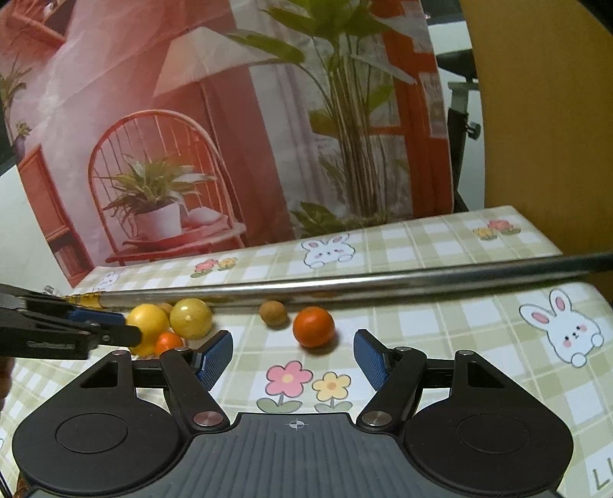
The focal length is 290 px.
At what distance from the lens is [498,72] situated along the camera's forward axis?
1.019ft

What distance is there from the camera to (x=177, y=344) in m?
0.299

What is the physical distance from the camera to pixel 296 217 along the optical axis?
71.5 centimetres

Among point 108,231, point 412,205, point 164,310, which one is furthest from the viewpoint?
point 108,231

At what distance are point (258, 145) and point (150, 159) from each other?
0.292m

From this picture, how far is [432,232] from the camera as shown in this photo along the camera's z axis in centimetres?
41.3

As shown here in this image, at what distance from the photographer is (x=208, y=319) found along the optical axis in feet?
1.075

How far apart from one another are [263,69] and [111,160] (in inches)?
18.73

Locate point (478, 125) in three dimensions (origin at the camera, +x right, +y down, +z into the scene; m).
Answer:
(0.587, -0.457, 0.690)

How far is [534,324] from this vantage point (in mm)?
210

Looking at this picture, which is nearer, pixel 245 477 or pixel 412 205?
pixel 245 477

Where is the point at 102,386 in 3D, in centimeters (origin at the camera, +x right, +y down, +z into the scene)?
(-6.3, 3.9, 7.2)

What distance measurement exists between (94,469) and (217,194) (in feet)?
2.334

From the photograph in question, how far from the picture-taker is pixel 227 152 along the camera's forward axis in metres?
0.632

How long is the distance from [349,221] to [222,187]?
33.0 cm

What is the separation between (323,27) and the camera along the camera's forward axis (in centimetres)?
45.6

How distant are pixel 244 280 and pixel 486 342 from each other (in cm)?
33.5

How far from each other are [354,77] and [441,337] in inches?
21.82

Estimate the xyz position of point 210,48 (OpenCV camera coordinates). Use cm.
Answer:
(-19.0, -50.0, 48.8)

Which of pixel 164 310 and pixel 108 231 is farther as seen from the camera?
pixel 108 231

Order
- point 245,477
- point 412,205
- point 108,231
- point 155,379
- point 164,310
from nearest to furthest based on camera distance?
point 245,477 < point 155,379 < point 164,310 < point 412,205 < point 108,231

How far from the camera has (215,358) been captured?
113 millimetres
